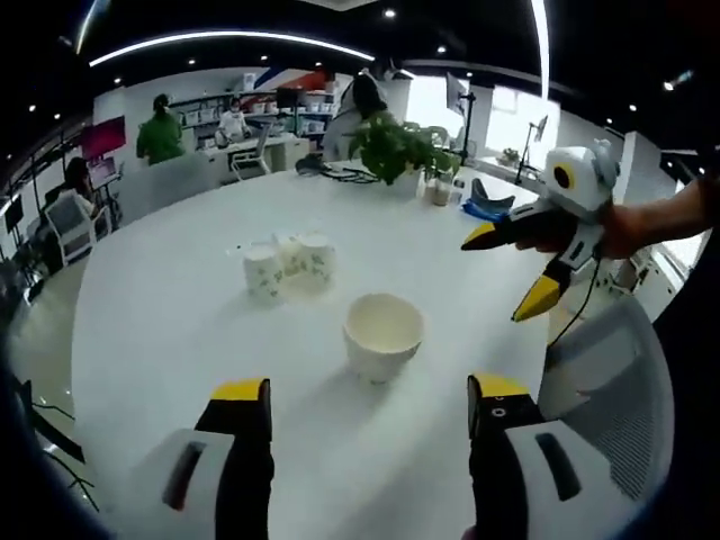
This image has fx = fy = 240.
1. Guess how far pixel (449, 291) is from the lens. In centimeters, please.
41.1
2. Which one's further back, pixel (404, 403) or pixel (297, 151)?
pixel (297, 151)
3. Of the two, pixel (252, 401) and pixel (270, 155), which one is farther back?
pixel (270, 155)
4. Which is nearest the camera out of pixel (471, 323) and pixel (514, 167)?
pixel (471, 323)
